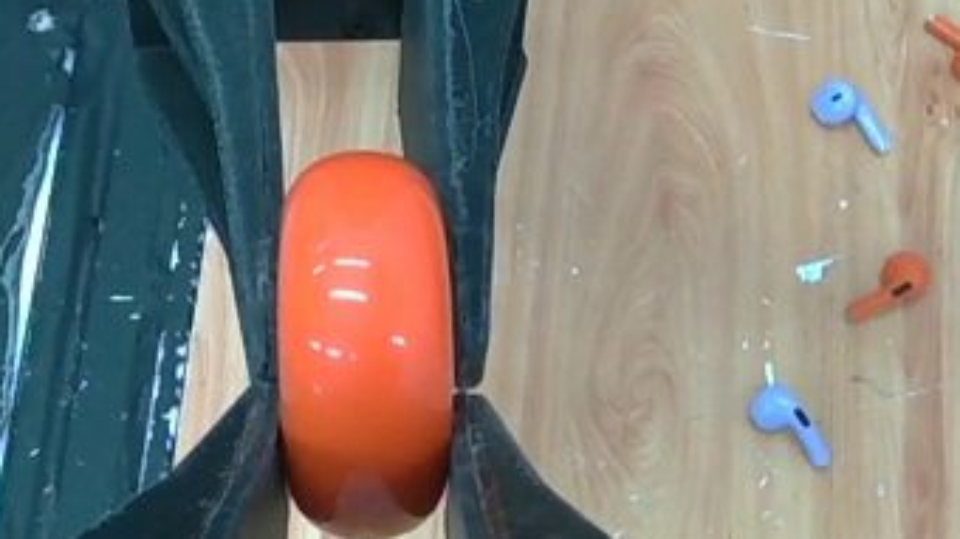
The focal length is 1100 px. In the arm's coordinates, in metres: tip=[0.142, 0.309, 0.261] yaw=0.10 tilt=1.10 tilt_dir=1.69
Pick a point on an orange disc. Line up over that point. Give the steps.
Orange disc: pixel (365, 376)
Where the gripper would land: (370, 422)
Error right in the picture ≈ 0.001 m
Error up in the picture ≈ 0.002 m
Picture right, in the arm's axes = (cos(yaw), sin(yaw)) = (cos(0.10), sin(0.10)) = (0.995, 0.100)
Picture up, in the arm's axes = (-sin(yaw), cos(yaw)) = (-0.100, 0.995)
Move = error right × picture right + error up × picture up = 0.001 × (0.995, 0.100) + 0.002 × (-0.100, 0.995) = (0.001, 0.002) m
Target = tip + move = (0.142, 0.309) + (0.001, 0.002) = (0.143, 0.311) m
Length of the move = √(0.001² + 0.002²) = 0.002 m
Lined up before moving (within 0.02 m)? 0.002 < 0.02, so yes
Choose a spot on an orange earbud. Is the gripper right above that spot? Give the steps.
Orange earbud: pixel (907, 277)
Where the gripper would land: (370, 422)
Error right in the picture ≈ 0.171 m
Error up in the picture ≈ 0.075 m
Picture right, in the arm's axes = (cos(yaw), sin(yaw)) = (cos(0.10), sin(0.10)) = (0.995, 0.100)
Picture up, in the arm's axes = (-sin(yaw), cos(yaw)) = (-0.100, 0.995)
Move = error right × picture right + error up × picture up = 0.171 × (0.995, 0.100) + 0.075 × (-0.100, 0.995) = (0.163, 0.092) m
Target = tip + move = (0.142, 0.309) + (0.163, 0.092) = (0.305, 0.401) m
Length of the move = √(0.163² + 0.092²) = 0.187 m
Lined up (within 0.02 m)? 0.187 ≥ 0.02, so no
